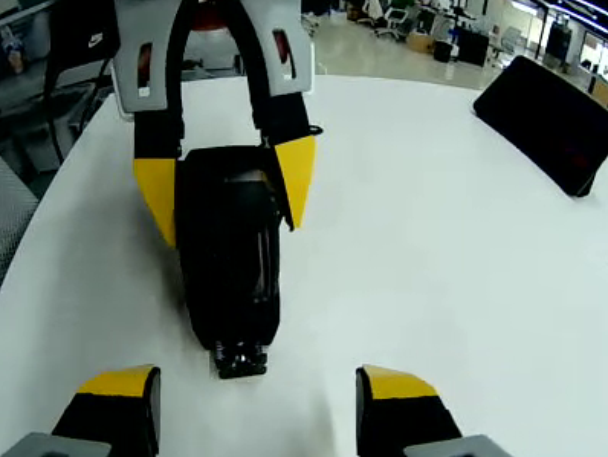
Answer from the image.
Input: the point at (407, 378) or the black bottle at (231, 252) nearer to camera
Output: point at (407, 378)
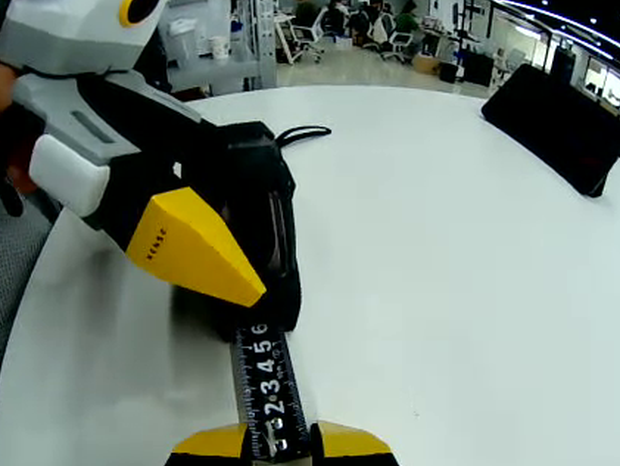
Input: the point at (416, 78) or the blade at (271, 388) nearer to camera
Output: blade at (271, 388)
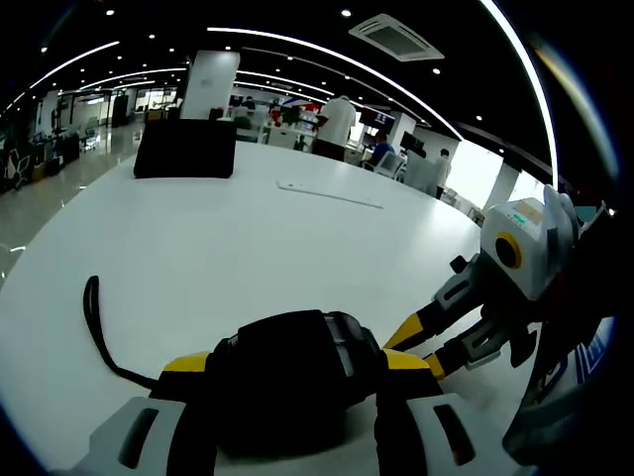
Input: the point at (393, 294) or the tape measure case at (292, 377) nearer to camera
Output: tape measure case at (292, 377)
